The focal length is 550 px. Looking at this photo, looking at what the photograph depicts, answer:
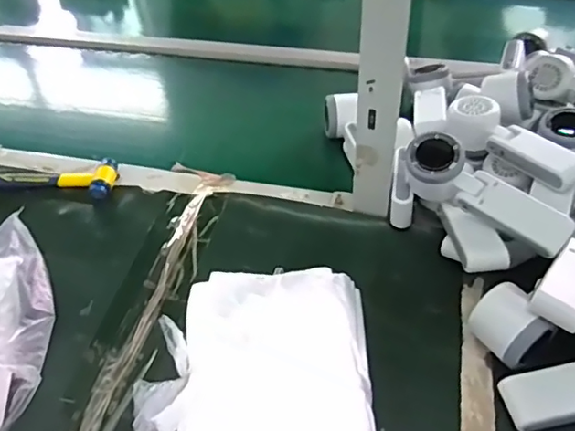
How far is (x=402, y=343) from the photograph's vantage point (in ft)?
1.702

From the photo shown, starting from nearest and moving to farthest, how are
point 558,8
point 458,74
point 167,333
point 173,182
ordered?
1. point 167,333
2. point 173,182
3. point 458,74
4. point 558,8

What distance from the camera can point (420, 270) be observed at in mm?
566

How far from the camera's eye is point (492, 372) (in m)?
0.502

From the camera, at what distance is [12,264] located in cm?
51.8

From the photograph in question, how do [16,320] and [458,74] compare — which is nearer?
[16,320]

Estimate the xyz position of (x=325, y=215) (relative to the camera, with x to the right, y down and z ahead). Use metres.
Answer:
(0.043, -0.002, 0.619)

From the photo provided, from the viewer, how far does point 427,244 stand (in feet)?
1.925

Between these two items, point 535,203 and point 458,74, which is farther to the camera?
point 458,74

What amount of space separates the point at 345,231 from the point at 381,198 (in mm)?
58

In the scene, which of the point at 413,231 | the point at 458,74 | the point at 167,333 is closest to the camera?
the point at 167,333

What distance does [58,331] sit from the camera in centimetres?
55.1

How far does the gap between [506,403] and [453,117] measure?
1.041ft

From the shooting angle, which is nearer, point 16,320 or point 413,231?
point 16,320

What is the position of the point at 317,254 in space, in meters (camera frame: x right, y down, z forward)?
(0.033, 0.040, 0.606)

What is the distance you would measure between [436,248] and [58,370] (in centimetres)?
38.9

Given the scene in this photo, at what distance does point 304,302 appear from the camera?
1.650 ft

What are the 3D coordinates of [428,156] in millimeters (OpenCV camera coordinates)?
(142, -61, 554)

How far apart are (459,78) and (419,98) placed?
0.092 metres

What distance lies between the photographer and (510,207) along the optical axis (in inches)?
20.65

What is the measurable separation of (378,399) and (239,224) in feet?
0.789

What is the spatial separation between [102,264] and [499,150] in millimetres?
450

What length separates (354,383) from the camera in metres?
0.459
